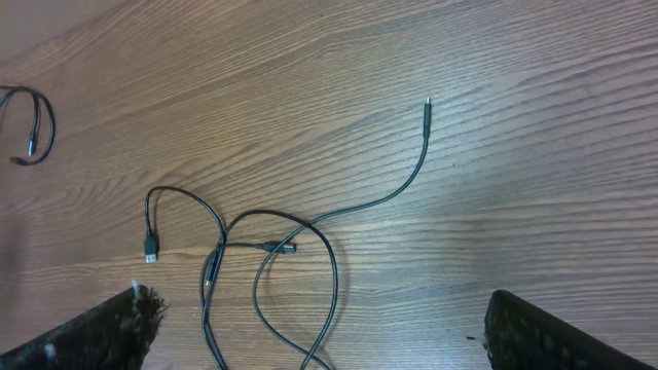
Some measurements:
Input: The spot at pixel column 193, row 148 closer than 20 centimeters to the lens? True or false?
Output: False
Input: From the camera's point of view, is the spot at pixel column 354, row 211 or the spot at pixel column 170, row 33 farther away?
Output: spot at pixel column 170, row 33
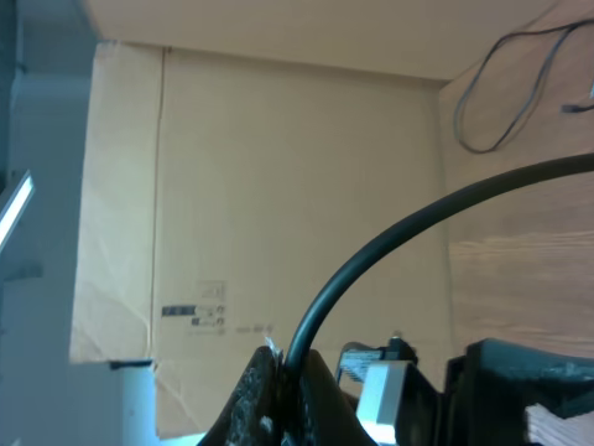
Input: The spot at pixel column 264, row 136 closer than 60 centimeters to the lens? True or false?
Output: False
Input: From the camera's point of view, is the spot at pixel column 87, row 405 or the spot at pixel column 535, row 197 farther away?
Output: spot at pixel column 87, row 405
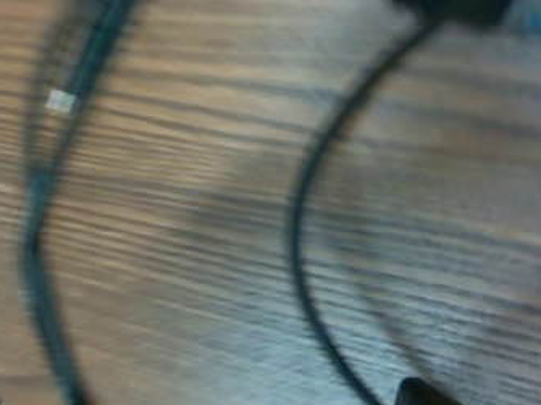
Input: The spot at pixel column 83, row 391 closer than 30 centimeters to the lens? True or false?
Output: True
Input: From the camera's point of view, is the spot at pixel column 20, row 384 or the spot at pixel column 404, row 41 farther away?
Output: spot at pixel column 20, row 384
